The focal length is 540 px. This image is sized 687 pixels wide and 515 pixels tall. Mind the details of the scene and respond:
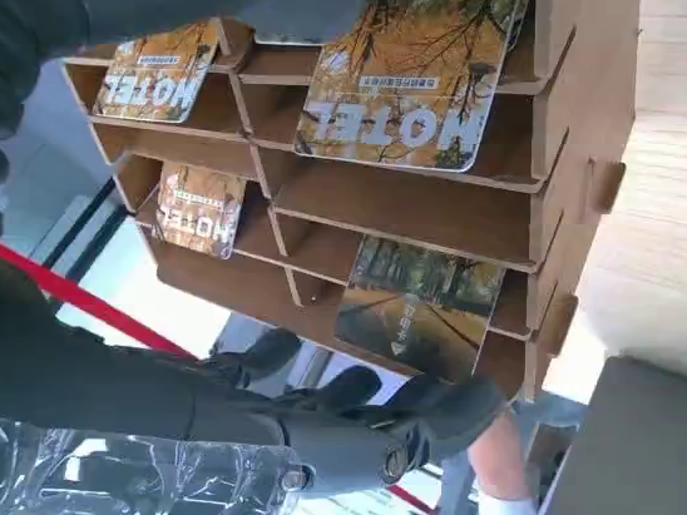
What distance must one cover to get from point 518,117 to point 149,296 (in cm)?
330.9

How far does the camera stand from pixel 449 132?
0.122 metres

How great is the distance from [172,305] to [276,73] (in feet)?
10.593

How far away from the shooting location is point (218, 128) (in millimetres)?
188

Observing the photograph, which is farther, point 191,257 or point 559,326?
point 191,257

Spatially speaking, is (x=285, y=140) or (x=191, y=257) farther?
(x=191, y=257)

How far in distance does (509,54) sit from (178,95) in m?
0.102

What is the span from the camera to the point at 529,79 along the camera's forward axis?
116 millimetres

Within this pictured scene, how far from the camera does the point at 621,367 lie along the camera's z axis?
15.68 inches

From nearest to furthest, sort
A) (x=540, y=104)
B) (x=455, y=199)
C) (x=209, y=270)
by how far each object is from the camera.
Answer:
(x=540, y=104), (x=455, y=199), (x=209, y=270)

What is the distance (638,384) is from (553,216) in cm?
31.3

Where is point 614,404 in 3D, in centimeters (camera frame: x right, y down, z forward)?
(19.5, 10.5, 37.7)

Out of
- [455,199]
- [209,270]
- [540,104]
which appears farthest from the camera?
[209,270]

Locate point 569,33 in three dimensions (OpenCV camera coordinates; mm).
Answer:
(50, -49, 117)

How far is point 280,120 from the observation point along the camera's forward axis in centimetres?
17.7

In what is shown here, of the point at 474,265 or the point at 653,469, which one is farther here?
the point at 653,469

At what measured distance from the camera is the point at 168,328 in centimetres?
322.5

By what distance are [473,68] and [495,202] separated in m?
0.047

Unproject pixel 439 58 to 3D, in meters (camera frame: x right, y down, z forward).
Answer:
(0.023, -0.047, 0.128)

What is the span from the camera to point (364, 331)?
0.182 metres

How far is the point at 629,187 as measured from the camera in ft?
0.811

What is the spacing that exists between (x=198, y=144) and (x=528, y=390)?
0.508 ft

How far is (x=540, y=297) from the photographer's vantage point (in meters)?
0.148
